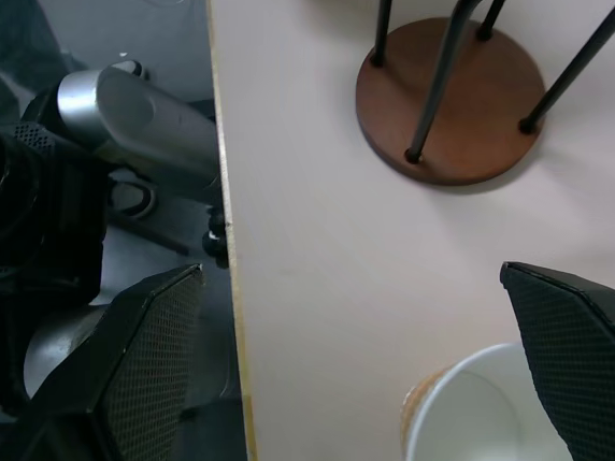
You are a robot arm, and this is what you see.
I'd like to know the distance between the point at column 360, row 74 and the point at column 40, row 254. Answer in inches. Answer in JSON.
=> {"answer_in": 9.8}
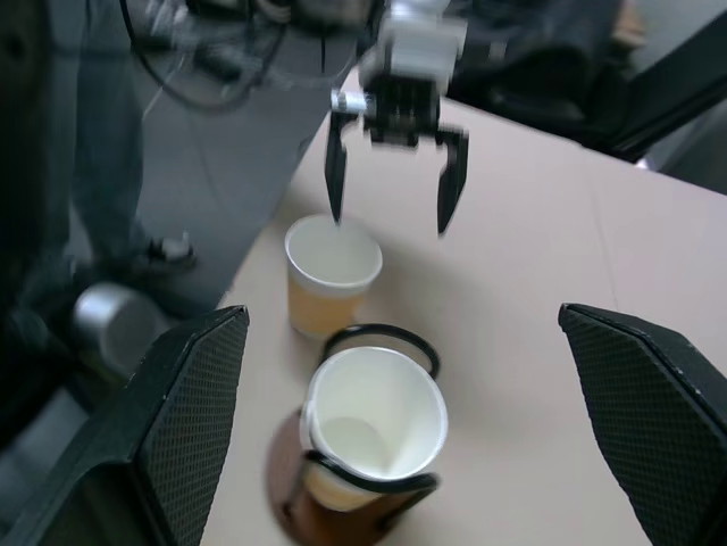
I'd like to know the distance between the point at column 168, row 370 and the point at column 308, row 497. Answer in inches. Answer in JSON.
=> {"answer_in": 10.2}
